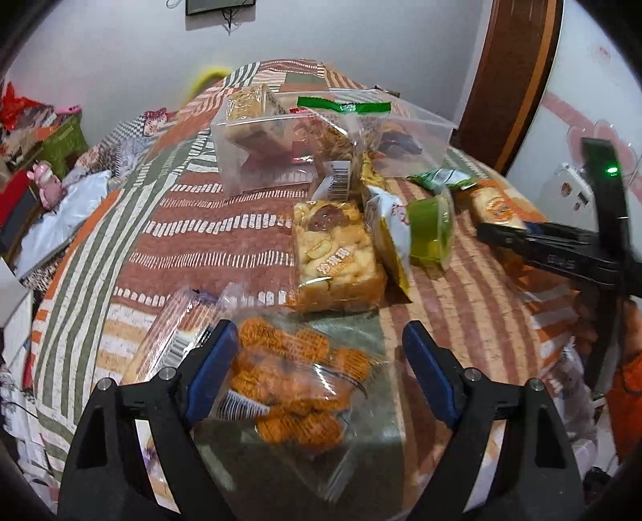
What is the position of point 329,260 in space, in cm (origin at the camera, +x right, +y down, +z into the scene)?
(0.4, 0.1, 13.5)

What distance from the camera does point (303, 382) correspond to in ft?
0.34

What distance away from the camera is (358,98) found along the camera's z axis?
17.03 inches

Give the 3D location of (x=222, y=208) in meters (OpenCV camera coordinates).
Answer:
(-0.093, -0.047, 0.214)

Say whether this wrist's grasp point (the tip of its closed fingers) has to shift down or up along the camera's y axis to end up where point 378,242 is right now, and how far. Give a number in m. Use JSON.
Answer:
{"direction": "up", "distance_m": 0.044}

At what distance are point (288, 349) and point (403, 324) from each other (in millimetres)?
70

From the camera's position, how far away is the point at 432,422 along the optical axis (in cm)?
9.9

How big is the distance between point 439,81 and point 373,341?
2.33 m

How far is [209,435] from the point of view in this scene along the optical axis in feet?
0.31

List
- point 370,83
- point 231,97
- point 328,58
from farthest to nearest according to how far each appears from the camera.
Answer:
point 370,83 > point 328,58 > point 231,97

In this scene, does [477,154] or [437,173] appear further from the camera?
[477,154]

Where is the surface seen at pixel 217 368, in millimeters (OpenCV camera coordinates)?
(-40, 42, 82)

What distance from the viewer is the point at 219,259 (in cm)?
17.3

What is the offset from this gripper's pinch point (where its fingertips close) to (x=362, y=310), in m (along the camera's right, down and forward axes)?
(0.025, -0.004, 0.015)

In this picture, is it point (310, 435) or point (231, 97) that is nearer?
point (310, 435)

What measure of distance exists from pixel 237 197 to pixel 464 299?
0.701 feet

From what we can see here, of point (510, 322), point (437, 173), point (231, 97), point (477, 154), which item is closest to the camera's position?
point (510, 322)

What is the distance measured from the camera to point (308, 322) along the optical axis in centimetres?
14.0

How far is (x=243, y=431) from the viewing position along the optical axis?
3.85 inches

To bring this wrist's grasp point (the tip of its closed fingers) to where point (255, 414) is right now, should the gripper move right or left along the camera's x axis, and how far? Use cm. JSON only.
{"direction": "left", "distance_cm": 3.1}

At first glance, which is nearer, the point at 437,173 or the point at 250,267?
the point at 250,267

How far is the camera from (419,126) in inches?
8.42

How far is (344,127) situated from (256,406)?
188mm

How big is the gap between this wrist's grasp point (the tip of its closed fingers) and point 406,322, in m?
0.05

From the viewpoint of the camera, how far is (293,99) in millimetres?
370

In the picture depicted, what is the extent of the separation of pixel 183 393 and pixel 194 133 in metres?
0.40

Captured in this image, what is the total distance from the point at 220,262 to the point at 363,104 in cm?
17.3
